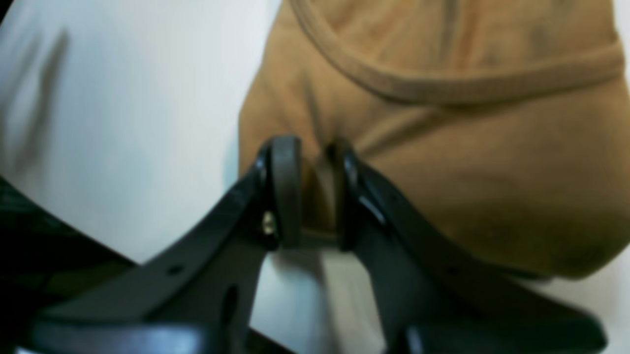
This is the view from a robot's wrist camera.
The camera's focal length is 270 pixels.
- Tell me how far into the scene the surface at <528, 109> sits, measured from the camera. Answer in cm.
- The z-distance from the camera to the surface at <528, 109> is 11.6 cm.
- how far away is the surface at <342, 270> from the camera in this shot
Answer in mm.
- In this image, the depth of the surface at <342, 270> is roughly 138 mm.
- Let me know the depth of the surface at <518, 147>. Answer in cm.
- The surface at <518, 147> sits 11.4 cm from the camera.
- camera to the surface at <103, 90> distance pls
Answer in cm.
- The range from the camera to the surface at <103, 90> is 20.4 cm.
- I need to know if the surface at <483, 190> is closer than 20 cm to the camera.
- yes
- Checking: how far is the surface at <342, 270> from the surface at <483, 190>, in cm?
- The real-world distance between the surface at <342, 270> and the surface at <483, 190> is approximately 7.5 cm.
